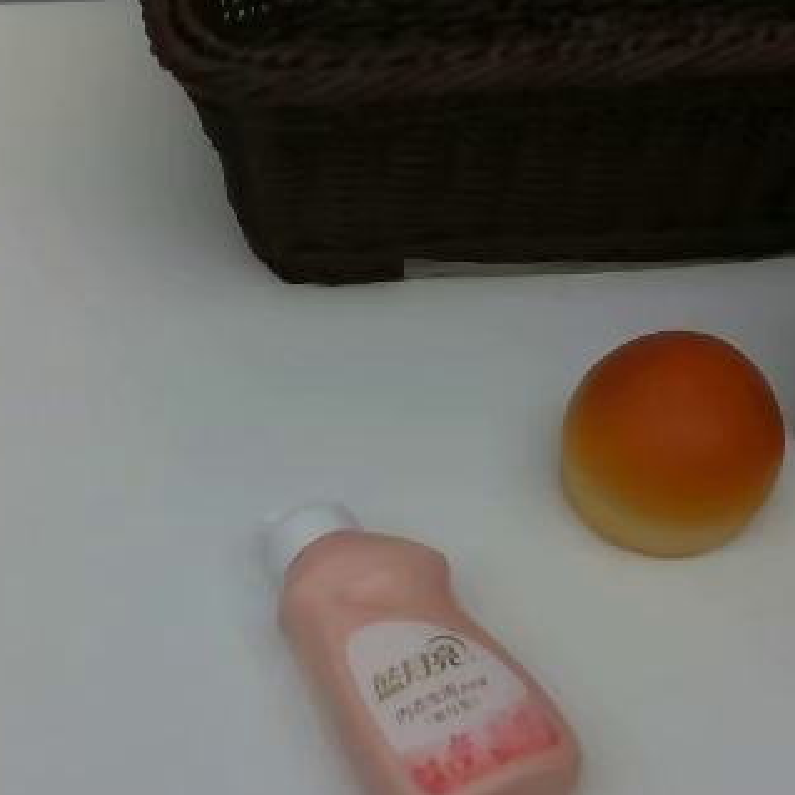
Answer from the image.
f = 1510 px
### Relative to the peach-like fruit at 669,444, tell me if the pink bottle is right or left in the image.
left

### Is the pink bottle located up or down from the peach-like fruit at 669,444, as seen in the picture?
down

### if the fingers only open to 40 mm, is the peach-like fruit at 669,444 too wide for them?
yes

